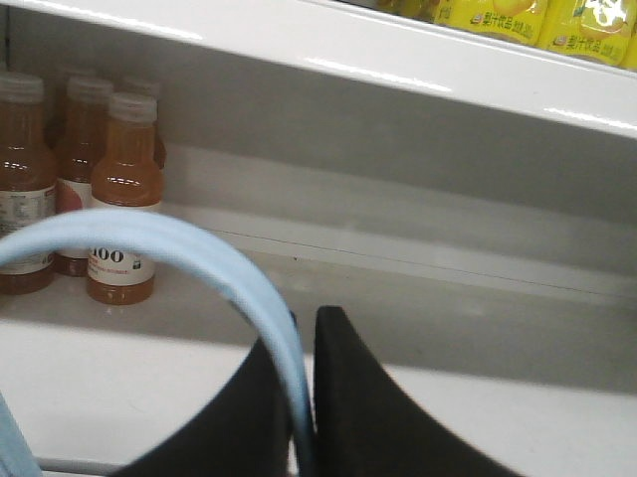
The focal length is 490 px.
**Question:** Measure the straight-line distance from pixel (511, 111) to pixel (531, 192). I need it in inches.
**Answer:** ~17.1 inches

**Question:** Measure the straight-line distance from pixel (401, 286) to pixel (221, 374). I need it in inches.
**Answer:** ~11.4 inches

**Question:** Measure the straight-line distance from pixel (433, 350) to pixel (523, 259). I need it in inches.
**Answer:** ~8.6 inches

